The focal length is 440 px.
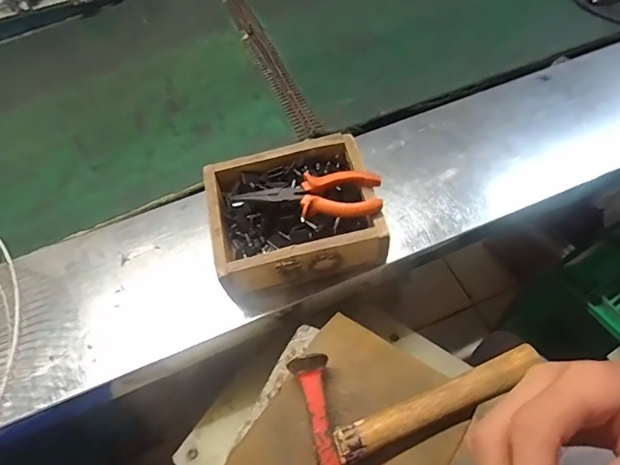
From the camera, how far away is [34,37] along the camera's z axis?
867 millimetres

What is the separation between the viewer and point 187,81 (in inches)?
28.46

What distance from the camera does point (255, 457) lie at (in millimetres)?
371

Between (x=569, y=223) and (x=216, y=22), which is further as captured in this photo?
(x=569, y=223)

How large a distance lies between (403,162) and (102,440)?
896 mm

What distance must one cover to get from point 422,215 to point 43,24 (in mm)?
838

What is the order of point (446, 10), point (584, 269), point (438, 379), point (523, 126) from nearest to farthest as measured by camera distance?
point (438, 379) → point (523, 126) → point (584, 269) → point (446, 10)

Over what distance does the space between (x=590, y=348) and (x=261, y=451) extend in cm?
82.7

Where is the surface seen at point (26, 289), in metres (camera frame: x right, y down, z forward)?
(-0.326, 0.065, 0.515)

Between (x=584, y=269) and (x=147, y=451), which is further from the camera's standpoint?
(x=147, y=451)

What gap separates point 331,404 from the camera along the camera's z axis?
0.387 metres

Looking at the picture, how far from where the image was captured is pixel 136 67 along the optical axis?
77.0 cm

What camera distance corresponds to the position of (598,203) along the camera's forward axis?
1.076 m

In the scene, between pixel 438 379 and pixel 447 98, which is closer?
pixel 438 379

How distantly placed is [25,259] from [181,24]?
1.625ft

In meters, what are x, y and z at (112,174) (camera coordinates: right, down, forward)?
(-0.285, -0.085, 0.640)

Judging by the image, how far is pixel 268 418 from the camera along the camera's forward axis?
1.273 ft

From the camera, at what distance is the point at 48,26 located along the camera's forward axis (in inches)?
34.10

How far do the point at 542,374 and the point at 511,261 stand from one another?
1194mm

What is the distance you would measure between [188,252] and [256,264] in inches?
5.07

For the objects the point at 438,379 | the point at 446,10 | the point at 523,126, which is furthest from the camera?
the point at 446,10

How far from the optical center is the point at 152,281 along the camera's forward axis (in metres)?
0.512

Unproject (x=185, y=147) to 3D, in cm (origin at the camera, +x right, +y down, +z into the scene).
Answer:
(-18.4, -12.6, 64.9)
